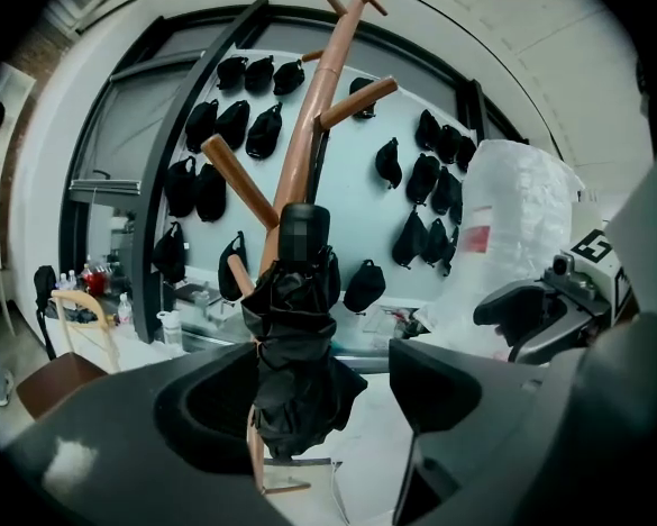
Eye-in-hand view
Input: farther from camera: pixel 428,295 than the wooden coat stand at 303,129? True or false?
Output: true
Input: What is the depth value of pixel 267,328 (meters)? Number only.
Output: 0.099
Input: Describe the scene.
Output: A wrist or gripper camera looks through a wide fisheye lens at a wooden coat stand with a black item hanging on it. Behind it, many black bag-like items hang on a pale panel in a dark frame. A chair and some bottles are on the left, and a large item wrapped in clear plastic is on the right.
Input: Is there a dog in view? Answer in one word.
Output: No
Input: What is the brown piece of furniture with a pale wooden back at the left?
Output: A chair.
